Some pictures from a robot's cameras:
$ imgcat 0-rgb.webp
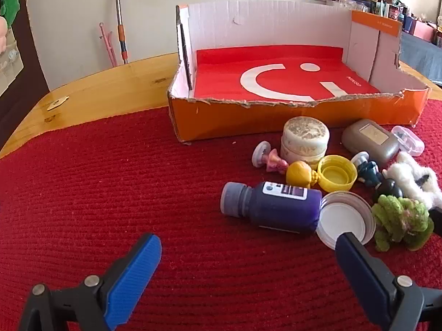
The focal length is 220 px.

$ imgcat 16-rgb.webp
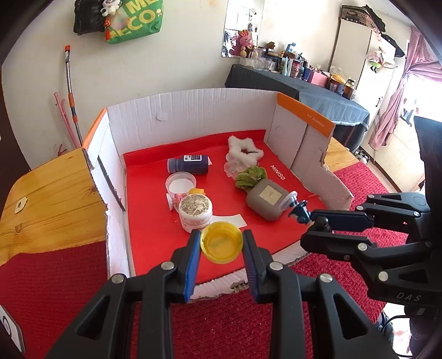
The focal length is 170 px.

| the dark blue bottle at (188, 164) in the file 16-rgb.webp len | 2.4 in |
